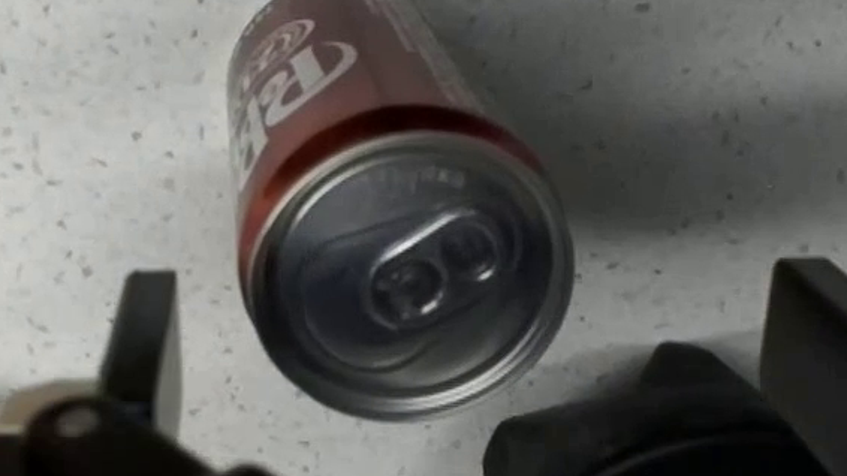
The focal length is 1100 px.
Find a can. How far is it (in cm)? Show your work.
Position in the image: (407, 274)
Endpoints: (239, 266), (509, 131)
Size in pixels = √((509 − 239)² + (266 − 131)²) = 302 px
Physical size ≈ 4.7 cm
Depth = focal length × physical size ÷ size in pixels = 1100 × 4.7 ÷ 302 = 17.1 cm
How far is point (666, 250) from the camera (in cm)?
29.1
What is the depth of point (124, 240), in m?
0.284
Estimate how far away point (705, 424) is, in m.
0.260
